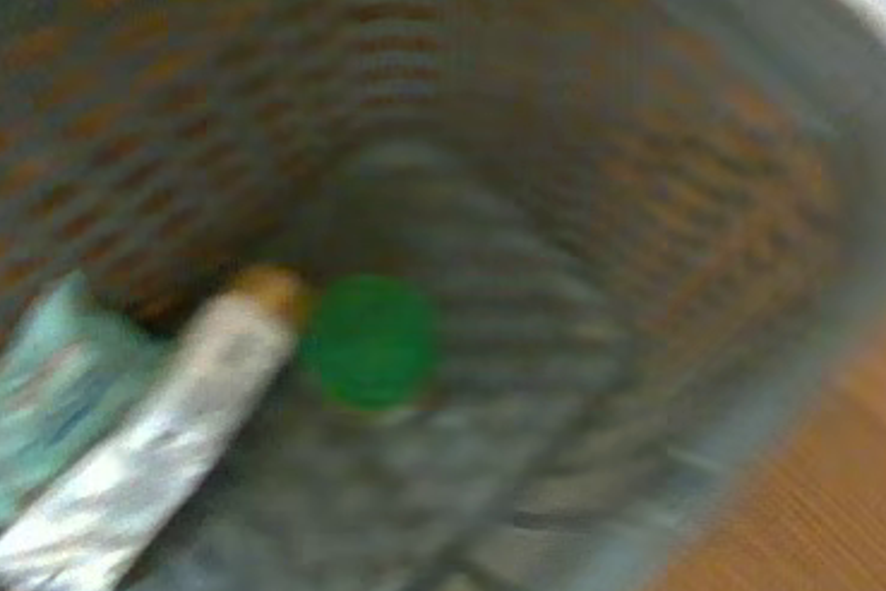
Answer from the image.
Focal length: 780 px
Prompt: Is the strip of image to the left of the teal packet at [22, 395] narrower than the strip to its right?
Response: yes

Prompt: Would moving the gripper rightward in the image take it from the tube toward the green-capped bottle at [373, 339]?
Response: yes

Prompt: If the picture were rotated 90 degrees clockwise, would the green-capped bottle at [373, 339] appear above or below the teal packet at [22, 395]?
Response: below

